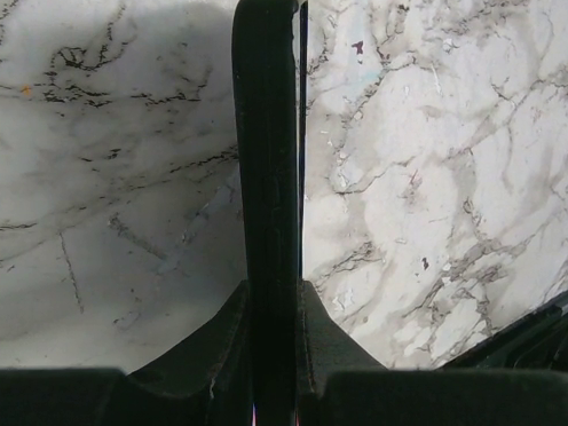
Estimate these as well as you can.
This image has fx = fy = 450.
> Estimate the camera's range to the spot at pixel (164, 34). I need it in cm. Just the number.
14.2
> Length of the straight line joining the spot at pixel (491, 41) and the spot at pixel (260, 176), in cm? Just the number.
21.2
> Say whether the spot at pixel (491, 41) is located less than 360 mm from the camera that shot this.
yes
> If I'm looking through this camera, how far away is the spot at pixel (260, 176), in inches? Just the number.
3.7
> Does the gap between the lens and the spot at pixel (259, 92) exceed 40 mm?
yes
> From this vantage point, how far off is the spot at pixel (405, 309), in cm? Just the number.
26.9
